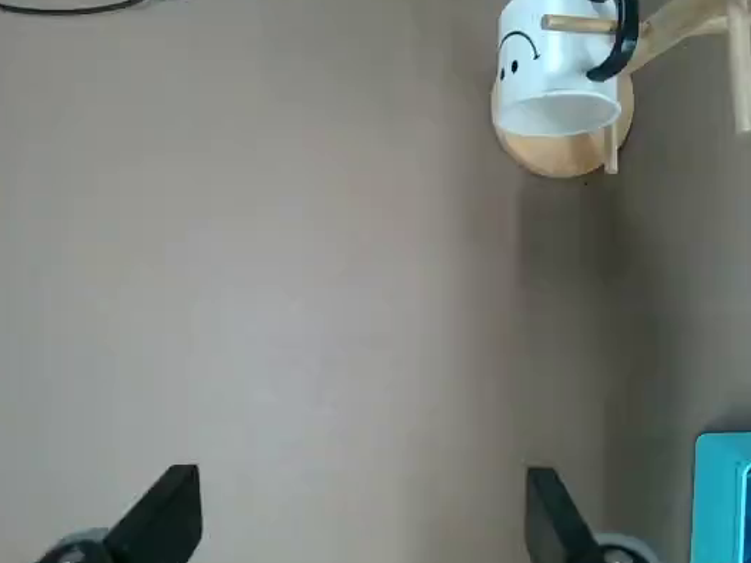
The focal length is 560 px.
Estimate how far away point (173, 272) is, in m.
0.60
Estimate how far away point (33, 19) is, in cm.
57.2
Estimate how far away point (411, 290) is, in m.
0.61
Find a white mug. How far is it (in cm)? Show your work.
Pixel: (556, 80)
Opposite edges: (498, 56), (627, 61)
Apparent size = √((627 - 498)² + (61 - 56)²) = 129 px
Actual size ≈ 9.2 cm
Depth = focal length · actual size / apparent size = 560 · 9.2 / 129 = 39.9 cm
